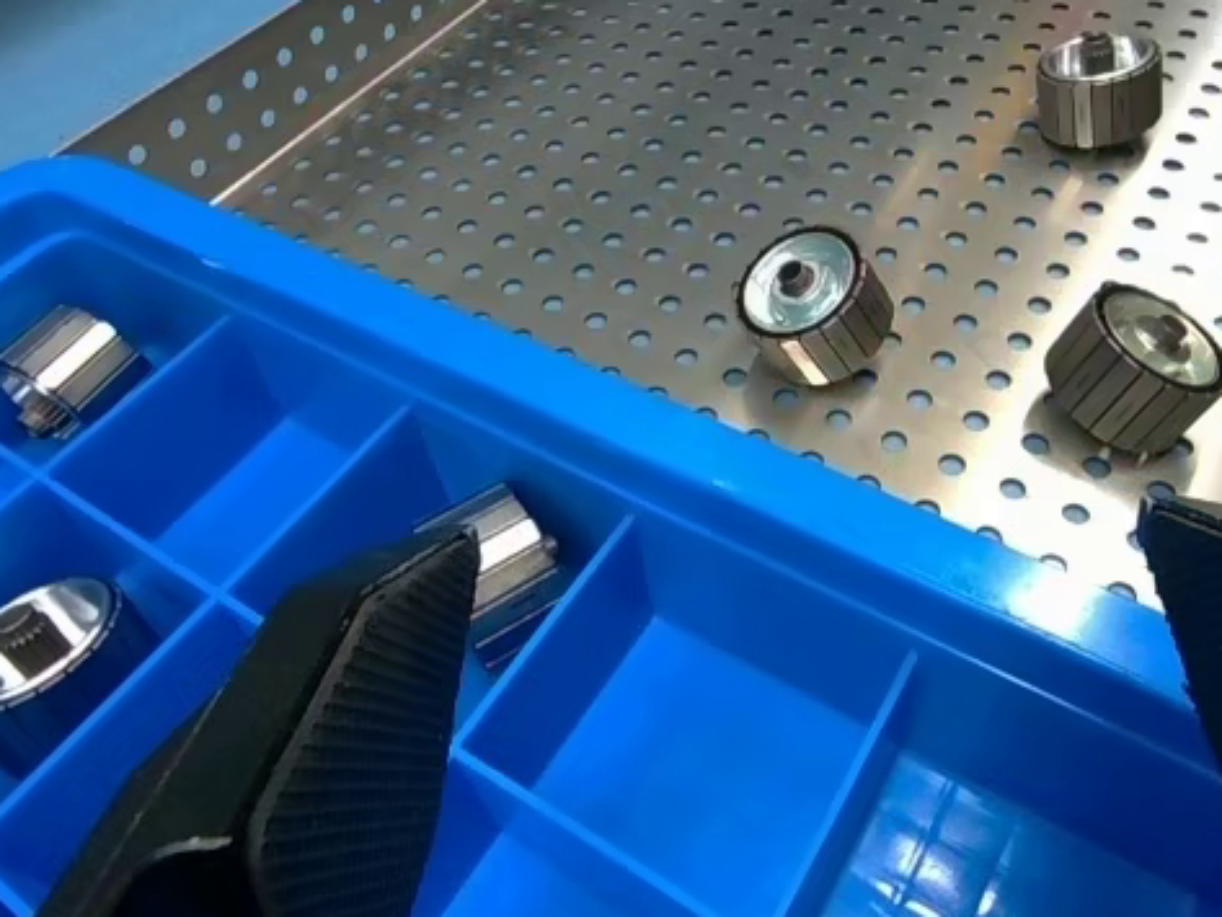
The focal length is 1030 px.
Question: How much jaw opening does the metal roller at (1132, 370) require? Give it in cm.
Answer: 3.8

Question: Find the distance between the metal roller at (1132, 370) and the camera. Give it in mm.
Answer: 244

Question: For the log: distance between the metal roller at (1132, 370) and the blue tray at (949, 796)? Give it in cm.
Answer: 11.2

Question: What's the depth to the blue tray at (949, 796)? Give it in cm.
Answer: 19.0

